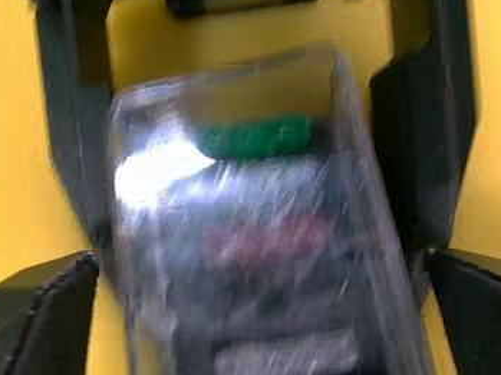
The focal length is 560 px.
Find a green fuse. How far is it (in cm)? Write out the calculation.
Position in the image: (282, 135)
Endpoints: (197, 145), (311, 132)
Size in pixels = sqrt((311 - 197)^2 + (145 - 132)^2) = 115 px
True size ≈ 2.0 cm
Distance = focal length * true size / size in pixels = 560 * 2.0 / 115 = 9.7 cm
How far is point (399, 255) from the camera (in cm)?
9.2
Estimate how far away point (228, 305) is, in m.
0.09
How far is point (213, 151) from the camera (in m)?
0.10
